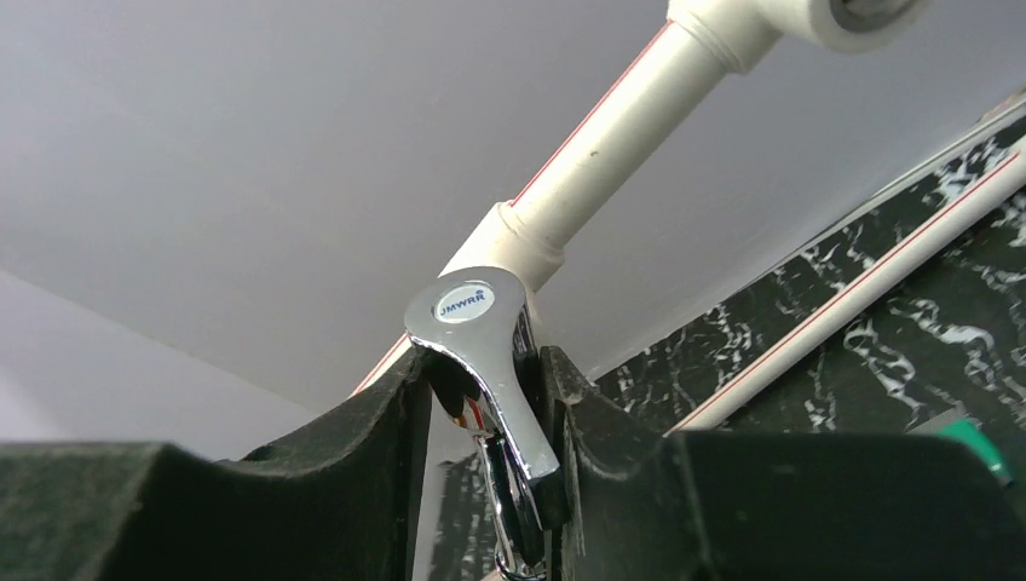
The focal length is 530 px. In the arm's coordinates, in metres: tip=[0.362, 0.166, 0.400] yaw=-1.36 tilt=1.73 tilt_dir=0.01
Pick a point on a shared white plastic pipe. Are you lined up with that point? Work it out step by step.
Shared white plastic pipe: at (718, 35)
Where the gripper would land if it went straight down: (486, 357)
Gap right in the picture ≈ 0.102 m
Gap up in the picture ≈ 0.062 m
Picture right, in the arm's axes = (cos(yaw), sin(yaw)) = (cos(-1.36), sin(-1.36)) = (0.209, -0.978)
Picture up, in the arm's axes = (-sin(yaw), cos(yaw)) = (0.978, 0.209)
Move = gap right × picture right + gap up × picture up = 0.102 × (0.209, -0.978) + 0.062 × (0.978, 0.209) = (0.082, -0.087) m
Target = tip + move = (0.362, 0.166) + (0.082, -0.087) = (0.444, 0.079) m
Length of the move = √(0.082² + (-0.087)²) = 0.120 m
Lined up (within 0.02 m)? 0.120 ≥ 0.02, so no
